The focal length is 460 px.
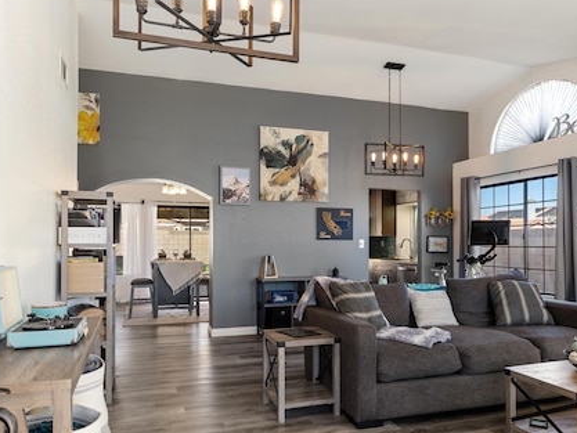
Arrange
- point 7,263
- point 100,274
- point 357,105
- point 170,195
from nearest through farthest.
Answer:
1. point 7,263
2. point 100,274
3. point 357,105
4. point 170,195

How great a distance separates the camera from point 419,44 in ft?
18.1

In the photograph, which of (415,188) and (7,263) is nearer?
(7,263)

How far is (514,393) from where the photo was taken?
9.34ft

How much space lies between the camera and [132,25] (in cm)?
523

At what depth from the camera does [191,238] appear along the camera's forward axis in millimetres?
10691

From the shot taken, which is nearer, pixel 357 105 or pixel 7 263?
pixel 7 263

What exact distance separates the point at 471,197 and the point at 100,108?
5.37m

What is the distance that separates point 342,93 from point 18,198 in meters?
5.13

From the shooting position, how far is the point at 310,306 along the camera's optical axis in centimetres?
401

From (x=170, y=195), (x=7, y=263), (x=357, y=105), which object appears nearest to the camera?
(x=7, y=263)

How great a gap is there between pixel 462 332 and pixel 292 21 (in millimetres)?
2658

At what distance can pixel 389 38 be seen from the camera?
5.33 m

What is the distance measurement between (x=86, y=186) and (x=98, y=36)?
5.89 feet

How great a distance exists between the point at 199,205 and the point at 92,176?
4714 mm

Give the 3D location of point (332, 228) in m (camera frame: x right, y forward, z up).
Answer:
(0.66, 6.77, -0.20)

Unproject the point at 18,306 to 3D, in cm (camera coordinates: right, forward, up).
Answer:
(-137, 231, -46)

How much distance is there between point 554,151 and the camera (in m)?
5.68

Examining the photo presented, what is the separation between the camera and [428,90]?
22.6 feet

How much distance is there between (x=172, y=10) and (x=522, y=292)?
366 cm

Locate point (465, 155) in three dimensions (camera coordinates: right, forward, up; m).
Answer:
(2.94, 7.57, 1.00)

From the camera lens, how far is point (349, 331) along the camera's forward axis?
3.13m

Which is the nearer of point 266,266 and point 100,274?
point 100,274
